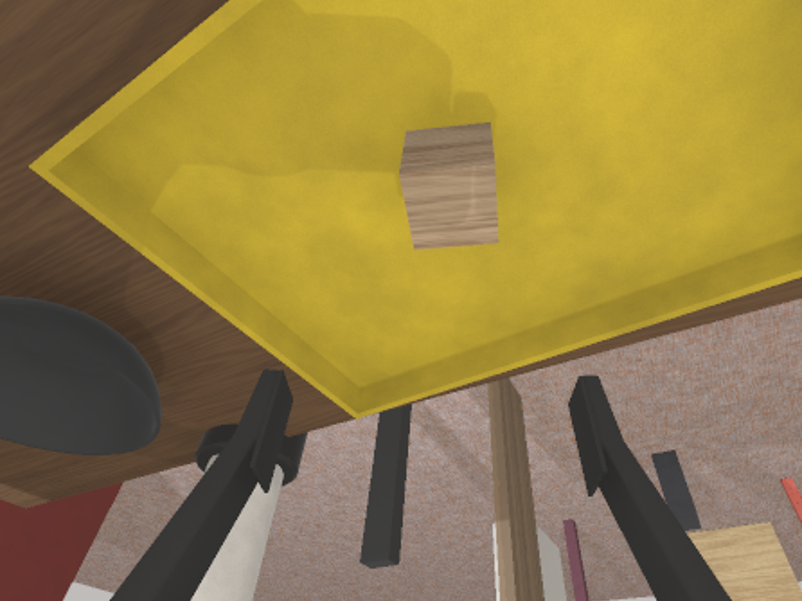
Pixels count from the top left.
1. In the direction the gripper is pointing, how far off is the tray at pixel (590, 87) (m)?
0.124
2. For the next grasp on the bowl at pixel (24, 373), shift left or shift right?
left
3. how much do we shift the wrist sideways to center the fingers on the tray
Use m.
right by 0.066
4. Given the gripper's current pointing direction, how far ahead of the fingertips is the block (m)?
0.087
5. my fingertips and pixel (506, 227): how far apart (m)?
0.134
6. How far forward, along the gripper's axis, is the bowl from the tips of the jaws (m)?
0.124
